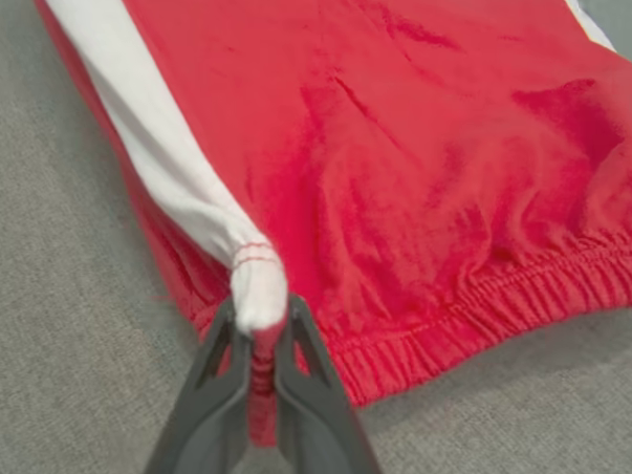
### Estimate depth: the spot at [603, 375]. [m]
0.174 m.

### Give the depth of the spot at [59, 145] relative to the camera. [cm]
21.7 cm.

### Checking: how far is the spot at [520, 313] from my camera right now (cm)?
15.4 cm.

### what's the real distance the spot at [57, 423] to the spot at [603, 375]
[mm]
172 mm.

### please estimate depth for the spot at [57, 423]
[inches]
5.7 in.

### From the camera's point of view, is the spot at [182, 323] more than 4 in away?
Yes.

